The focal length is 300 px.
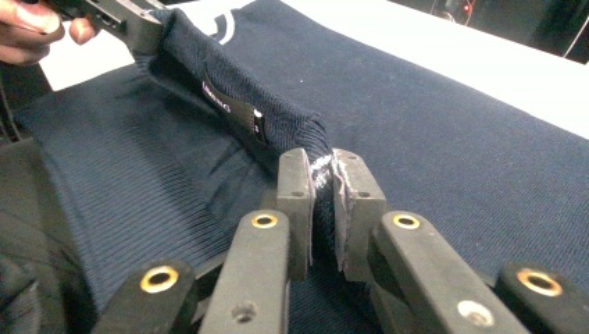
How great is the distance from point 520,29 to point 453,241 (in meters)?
1.71

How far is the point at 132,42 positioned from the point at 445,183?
0.732 feet

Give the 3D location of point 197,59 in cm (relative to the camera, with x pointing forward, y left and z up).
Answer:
(18.7, 6.0, 6.7)

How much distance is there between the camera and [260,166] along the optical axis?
0.21m

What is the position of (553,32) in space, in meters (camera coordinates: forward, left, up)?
(1.319, -1.140, 0.587)

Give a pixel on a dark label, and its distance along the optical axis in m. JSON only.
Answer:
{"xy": [232, 107], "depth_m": 0.177}

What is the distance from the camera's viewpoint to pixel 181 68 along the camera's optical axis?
21.1 centimetres

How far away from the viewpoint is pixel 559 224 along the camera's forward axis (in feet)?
0.60

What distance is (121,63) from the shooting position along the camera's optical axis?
33.5cm

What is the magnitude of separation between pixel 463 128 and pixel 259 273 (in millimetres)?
252

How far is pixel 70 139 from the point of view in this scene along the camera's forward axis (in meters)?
0.22

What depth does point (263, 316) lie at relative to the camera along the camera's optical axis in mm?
45

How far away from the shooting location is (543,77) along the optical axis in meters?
0.35

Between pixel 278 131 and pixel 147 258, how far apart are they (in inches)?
3.74

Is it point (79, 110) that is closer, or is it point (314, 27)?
point (79, 110)

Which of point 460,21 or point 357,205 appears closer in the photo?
point 357,205

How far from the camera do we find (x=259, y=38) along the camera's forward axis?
1.215 ft

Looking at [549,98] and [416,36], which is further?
[416,36]
